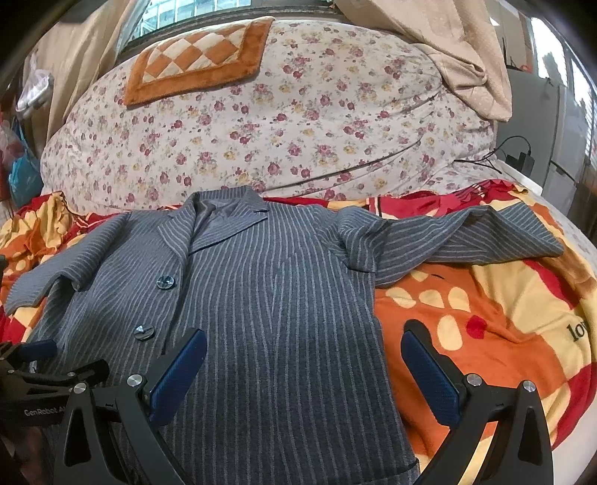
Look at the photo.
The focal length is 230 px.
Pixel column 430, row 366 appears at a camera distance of 7.5cm.
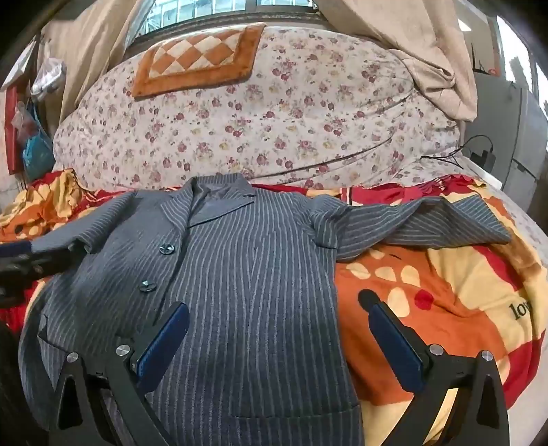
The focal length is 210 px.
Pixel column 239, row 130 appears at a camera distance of 51.2cm.
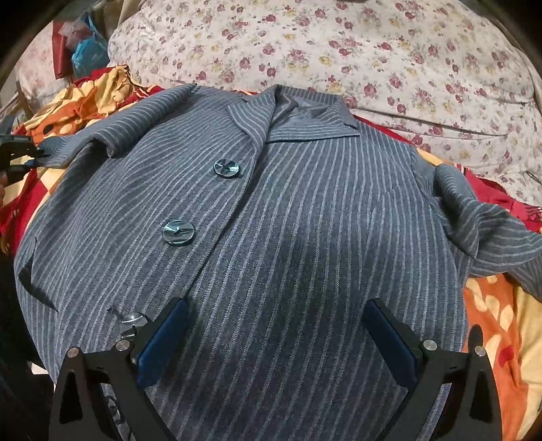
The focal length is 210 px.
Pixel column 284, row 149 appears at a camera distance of 19.2cm.
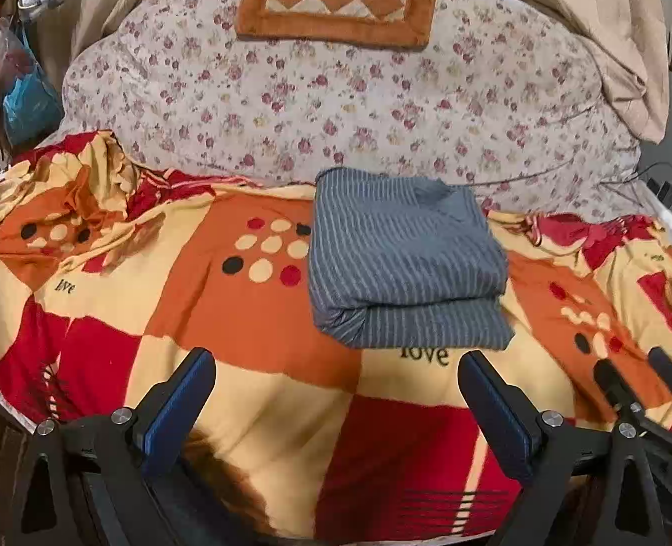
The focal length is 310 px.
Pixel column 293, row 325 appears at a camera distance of 29.6cm.
